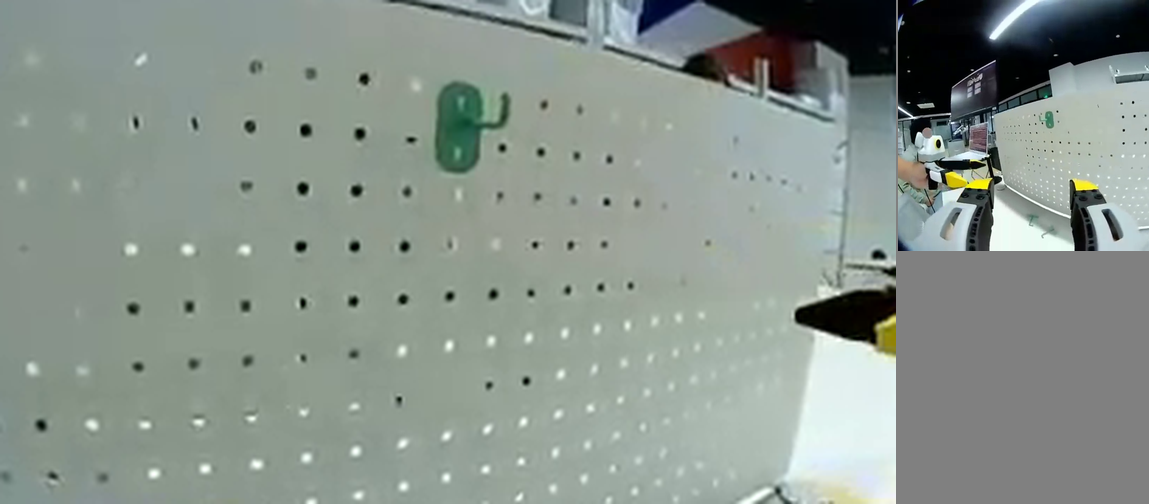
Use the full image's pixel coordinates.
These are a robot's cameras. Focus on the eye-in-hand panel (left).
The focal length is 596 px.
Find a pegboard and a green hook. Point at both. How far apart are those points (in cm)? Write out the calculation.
Pegboard: at (327, 316), depth ~ 26.2 cm
Green hook: at (465, 124), depth ~ 29.4 cm
Gap in the image plane ~ 11.1 cm
Depth gap = 29.4 - 26.2 = 3.2 cm
Distance = sqrt(gap in the image plane**2 + depth gap**2) = sqrt(11.1**2 + 3.2**2) = 11.6 cm
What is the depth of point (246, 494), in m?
0.24
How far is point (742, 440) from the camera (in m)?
0.49
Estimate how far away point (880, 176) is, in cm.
474.1
